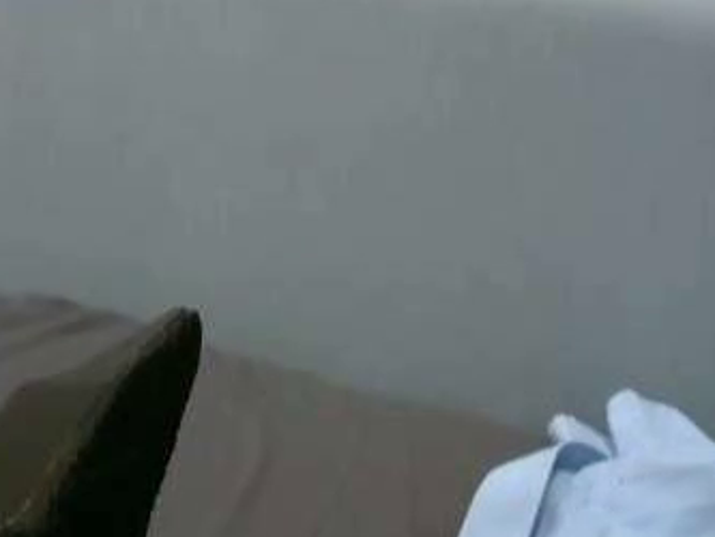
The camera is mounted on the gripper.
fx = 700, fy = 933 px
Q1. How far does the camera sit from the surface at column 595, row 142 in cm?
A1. The z-distance from the camera to the surface at column 595, row 142 is 56.5 centimeters.

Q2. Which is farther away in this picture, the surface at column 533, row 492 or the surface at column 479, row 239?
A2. In this photo, of the surface at column 533, row 492 and the surface at column 479, row 239, the more distant one is the surface at column 479, row 239.

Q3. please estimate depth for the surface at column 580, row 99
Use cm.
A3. The distance from the camera to the surface at column 580, row 99 comes out to 56.4 centimeters.

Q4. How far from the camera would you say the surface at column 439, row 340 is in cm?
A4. The distance between the lens and the surface at column 439, row 340 is 63.8 centimeters.

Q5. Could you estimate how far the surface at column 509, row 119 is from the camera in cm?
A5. Looking through the camera, the surface at column 509, row 119 is about 58.1 centimeters away.

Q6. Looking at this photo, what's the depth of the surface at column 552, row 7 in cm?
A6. From the viewpoint of this photo, the surface at column 552, row 7 is 56.1 centimeters away.

